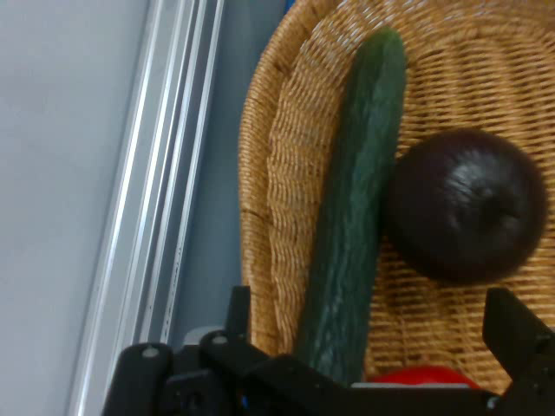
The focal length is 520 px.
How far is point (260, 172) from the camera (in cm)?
31.3
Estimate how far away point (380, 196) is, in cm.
29.3
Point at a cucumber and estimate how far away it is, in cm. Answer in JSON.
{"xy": [355, 208], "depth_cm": 28.8}
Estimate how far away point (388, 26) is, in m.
0.35
